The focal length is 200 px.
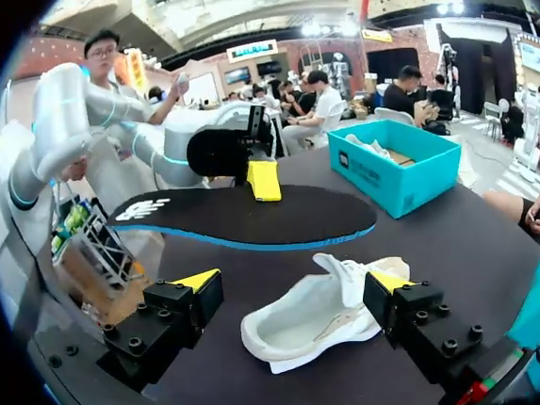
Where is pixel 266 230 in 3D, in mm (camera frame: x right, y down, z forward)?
(-3, 18, 127)

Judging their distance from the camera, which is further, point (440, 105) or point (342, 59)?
point (342, 59)

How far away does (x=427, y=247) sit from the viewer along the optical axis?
32.2 cm

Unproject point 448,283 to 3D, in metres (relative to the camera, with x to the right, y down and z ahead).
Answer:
(0.331, 0.159, 0.237)

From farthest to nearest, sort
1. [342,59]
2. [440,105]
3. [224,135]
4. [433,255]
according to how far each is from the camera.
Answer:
1. [342,59]
2. [440,105]
3. [433,255]
4. [224,135]

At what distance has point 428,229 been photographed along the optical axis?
0.36m

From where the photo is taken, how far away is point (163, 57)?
4.79m

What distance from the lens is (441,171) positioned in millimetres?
381

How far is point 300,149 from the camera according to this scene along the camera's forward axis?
9.139ft

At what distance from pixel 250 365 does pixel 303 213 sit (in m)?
0.28

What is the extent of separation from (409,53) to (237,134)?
6882 millimetres

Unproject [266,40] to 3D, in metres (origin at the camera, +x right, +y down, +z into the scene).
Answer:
(-0.334, -5.598, 5.171)

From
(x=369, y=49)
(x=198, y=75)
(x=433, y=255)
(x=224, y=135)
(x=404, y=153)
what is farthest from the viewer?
(x=198, y=75)

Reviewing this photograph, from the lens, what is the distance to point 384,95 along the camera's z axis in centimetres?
141.0

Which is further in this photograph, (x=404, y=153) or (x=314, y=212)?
(x=404, y=153)

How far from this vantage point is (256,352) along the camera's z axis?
195 mm

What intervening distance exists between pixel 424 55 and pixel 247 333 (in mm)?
7561

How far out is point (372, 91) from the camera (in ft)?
13.81

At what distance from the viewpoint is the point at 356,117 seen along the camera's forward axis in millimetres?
4039

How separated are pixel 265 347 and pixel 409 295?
198 millimetres

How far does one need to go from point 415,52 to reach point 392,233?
269.16 inches

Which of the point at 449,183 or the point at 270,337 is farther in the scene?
the point at 449,183

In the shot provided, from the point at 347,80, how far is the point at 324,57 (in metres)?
1.81
